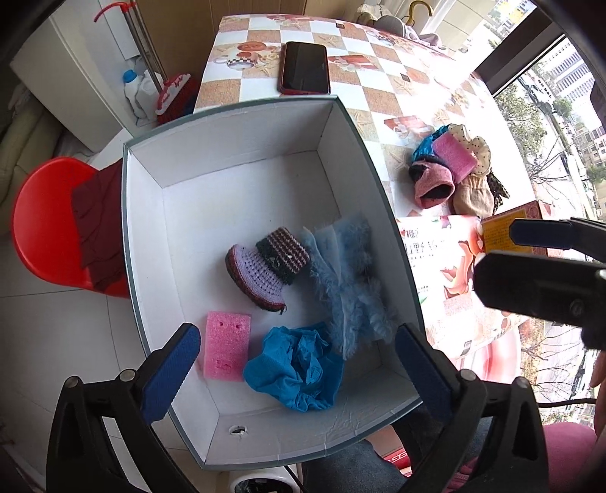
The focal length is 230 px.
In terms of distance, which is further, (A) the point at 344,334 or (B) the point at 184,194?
(B) the point at 184,194

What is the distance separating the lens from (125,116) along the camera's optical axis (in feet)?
2.219

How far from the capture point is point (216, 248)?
24.1cm

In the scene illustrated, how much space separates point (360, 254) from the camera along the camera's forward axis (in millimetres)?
209

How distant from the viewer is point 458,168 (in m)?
0.258

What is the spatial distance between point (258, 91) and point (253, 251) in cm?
25.0

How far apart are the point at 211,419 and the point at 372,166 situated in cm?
28.2

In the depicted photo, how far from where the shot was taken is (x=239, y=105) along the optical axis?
0.547ft

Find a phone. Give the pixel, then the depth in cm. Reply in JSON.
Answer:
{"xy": [303, 67], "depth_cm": 28.4}

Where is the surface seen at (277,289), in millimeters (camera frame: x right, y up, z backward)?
(-18, -28, -211)

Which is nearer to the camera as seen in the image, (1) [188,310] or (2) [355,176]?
(2) [355,176]

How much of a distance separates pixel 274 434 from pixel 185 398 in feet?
0.282

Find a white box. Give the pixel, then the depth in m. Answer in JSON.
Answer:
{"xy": [151, 227], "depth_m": 0.192}

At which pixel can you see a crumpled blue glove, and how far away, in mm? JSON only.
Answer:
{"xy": [299, 368], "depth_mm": 192}

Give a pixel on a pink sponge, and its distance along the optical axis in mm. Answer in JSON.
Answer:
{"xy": [227, 349], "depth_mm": 207}

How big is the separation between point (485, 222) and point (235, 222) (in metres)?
0.326

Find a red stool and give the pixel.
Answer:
(45, 224)

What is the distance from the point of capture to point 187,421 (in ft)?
0.449

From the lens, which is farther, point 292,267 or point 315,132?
point 315,132

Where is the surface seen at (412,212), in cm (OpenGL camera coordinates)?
(15.5, 6.2, -28.3)

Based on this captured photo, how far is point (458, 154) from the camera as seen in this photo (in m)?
0.257

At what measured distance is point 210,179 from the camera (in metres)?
0.249

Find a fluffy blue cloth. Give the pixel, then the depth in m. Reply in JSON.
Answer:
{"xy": [349, 280], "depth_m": 0.208}
